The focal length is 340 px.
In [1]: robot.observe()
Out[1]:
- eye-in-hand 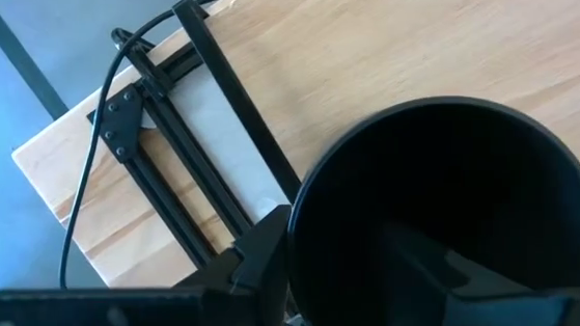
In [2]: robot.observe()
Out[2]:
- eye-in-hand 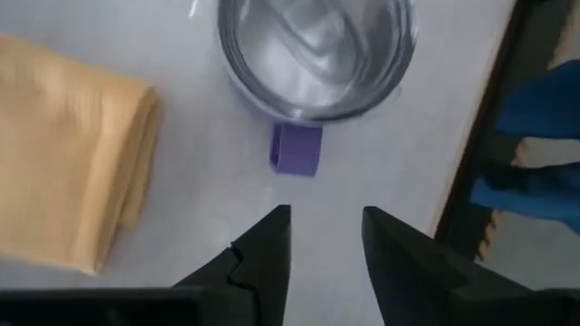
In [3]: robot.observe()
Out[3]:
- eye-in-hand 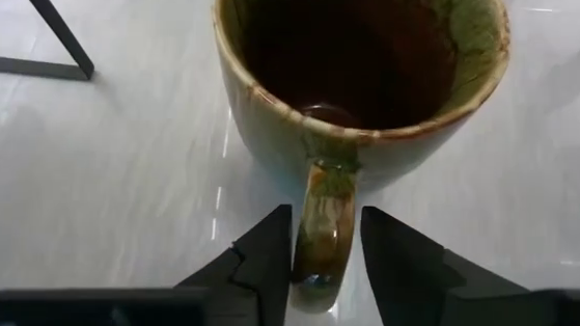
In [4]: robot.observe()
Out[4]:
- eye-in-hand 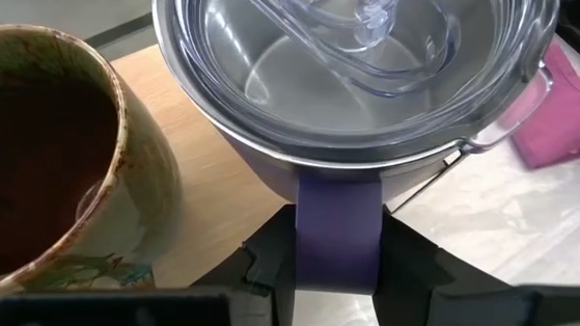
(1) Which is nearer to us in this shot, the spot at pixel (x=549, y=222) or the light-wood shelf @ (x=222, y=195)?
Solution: the light-wood shelf @ (x=222, y=195)
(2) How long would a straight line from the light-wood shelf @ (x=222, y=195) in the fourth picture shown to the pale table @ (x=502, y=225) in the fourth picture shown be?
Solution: ~31.4 cm
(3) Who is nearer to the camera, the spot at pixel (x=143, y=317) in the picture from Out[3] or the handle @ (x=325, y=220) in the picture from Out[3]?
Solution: the spot at pixel (x=143, y=317) in the picture from Out[3]
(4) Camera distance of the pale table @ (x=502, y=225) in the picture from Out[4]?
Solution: ~36.1 cm
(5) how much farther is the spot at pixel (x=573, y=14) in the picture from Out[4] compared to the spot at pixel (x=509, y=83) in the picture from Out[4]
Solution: ~4.5 cm
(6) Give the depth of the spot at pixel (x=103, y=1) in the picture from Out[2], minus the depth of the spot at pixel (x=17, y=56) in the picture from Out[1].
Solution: -104.6 cm
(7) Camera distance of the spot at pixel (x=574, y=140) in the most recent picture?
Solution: ~36.9 cm
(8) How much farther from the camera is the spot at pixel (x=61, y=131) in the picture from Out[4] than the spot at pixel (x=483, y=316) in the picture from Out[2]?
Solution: 12.8 cm
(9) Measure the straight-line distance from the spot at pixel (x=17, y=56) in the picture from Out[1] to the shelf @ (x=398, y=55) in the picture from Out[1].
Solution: ~158.9 cm
